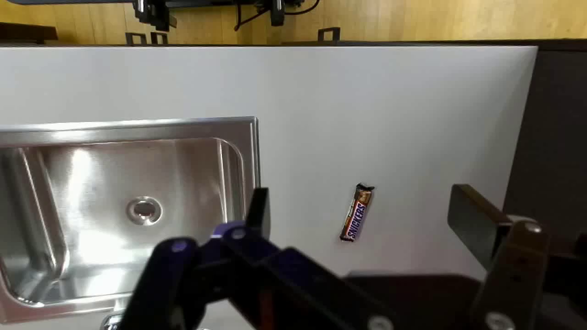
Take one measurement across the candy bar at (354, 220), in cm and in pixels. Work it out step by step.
Physical size ≈ 12.0 cm
Opposite edges: (348, 241), (366, 185)
Apparent size = √((366 − 348)² + (241 − 185)²) = 59 px
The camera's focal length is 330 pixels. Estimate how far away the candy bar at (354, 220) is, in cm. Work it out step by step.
Distance = focal length × physical size / apparent size = 330 × 12.0 / 59 = 67.1 cm
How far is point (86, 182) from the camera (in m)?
0.657
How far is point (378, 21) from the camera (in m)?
1.387
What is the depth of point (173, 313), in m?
0.080
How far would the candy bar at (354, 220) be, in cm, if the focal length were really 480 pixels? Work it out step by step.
Distance = focal length × physical size / apparent size = 480 × 12.0 / 59 = 97.6 cm
